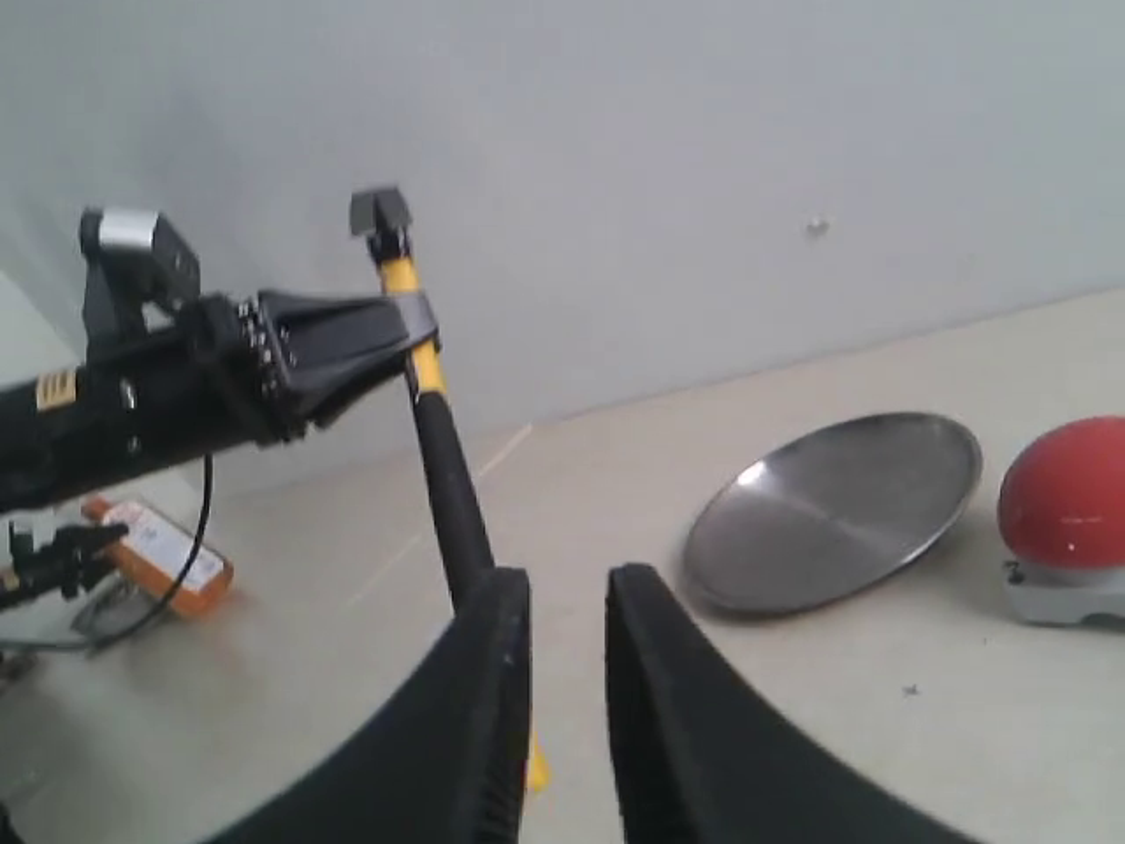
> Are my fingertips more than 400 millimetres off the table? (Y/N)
N
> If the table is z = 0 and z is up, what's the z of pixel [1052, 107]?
141 millimetres
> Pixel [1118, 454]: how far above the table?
70 millimetres
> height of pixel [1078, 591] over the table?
27 millimetres
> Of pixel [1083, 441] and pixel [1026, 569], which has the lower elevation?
pixel [1026, 569]
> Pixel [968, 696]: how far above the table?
0 millimetres
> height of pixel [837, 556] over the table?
0 millimetres
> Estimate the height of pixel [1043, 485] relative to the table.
66 millimetres
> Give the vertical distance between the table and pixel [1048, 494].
64 millimetres
